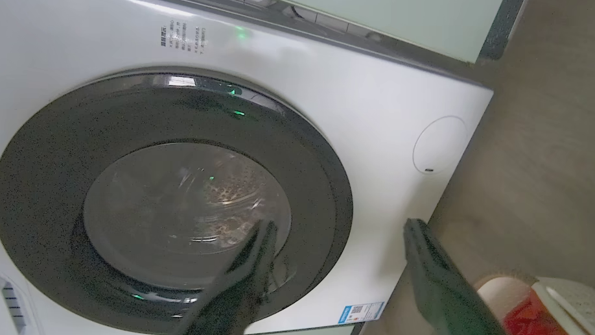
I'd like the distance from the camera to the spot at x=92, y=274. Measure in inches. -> 20.3 in
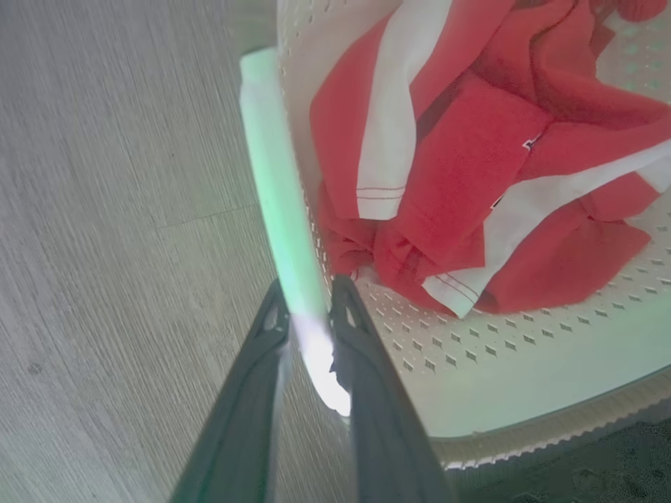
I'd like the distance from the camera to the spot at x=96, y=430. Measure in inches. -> 11.0 in
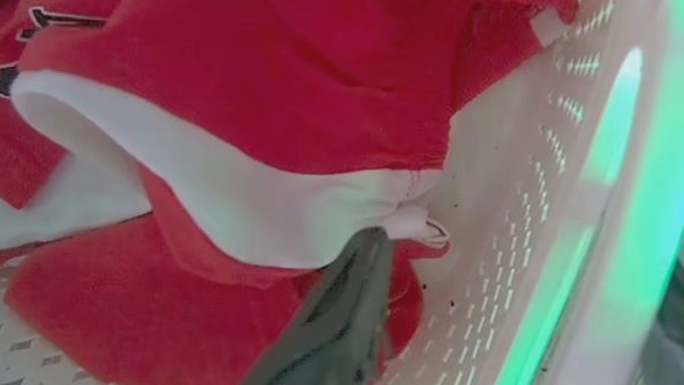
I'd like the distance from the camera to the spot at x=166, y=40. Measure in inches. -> 6.9 in
